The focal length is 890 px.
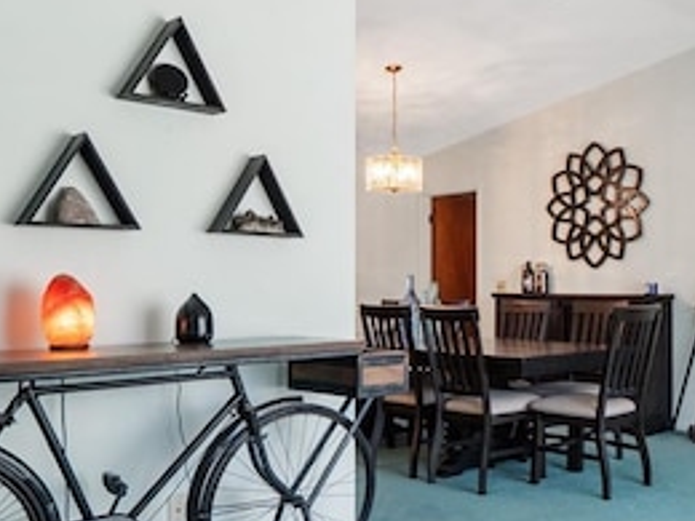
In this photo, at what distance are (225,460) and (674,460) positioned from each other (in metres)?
3.11

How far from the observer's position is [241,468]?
11.2 ft

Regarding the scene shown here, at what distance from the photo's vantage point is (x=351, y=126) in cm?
367

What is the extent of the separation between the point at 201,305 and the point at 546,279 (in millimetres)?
4355

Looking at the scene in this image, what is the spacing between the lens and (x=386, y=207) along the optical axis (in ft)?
27.8

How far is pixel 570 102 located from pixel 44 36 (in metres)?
4.71

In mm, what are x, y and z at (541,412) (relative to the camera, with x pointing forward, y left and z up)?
(4580, -1016, -803)

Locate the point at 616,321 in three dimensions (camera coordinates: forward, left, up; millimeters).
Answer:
(4442, -1382, -315)

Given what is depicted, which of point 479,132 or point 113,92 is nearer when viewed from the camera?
point 113,92

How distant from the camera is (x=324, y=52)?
3.59m

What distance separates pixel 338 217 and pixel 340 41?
0.69 m

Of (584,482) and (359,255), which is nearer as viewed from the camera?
(584,482)

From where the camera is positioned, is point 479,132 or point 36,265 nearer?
point 36,265

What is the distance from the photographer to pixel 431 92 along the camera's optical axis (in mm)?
6669

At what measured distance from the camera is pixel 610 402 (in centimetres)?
447

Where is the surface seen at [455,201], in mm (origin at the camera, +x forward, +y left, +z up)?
(7919, -971, 520)

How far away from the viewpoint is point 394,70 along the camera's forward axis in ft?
20.5

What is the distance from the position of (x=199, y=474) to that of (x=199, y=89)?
1276 millimetres

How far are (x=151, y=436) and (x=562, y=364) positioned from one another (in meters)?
2.25

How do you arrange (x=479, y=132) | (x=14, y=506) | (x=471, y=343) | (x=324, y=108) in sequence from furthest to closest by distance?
(x=479, y=132) > (x=471, y=343) > (x=324, y=108) > (x=14, y=506)

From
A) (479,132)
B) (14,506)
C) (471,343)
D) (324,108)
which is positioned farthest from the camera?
(479,132)

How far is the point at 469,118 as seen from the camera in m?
7.27
